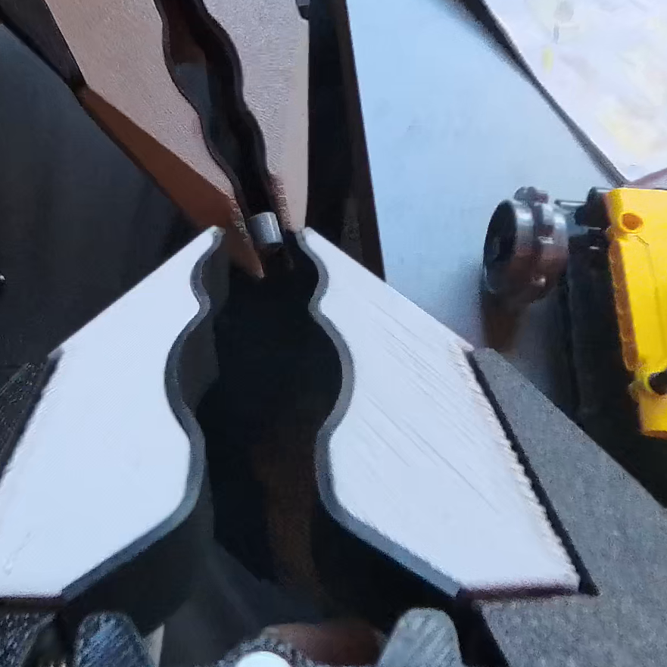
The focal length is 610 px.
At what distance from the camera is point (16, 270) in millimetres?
278

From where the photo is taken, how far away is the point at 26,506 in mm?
69

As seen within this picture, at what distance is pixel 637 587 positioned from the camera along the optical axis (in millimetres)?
70

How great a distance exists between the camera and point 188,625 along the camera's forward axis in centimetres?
23.0

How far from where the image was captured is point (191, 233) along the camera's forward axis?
321mm

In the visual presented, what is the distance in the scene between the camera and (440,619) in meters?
0.064

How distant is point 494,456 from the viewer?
3.26 inches

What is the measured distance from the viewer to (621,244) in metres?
0.182

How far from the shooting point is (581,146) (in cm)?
24.6
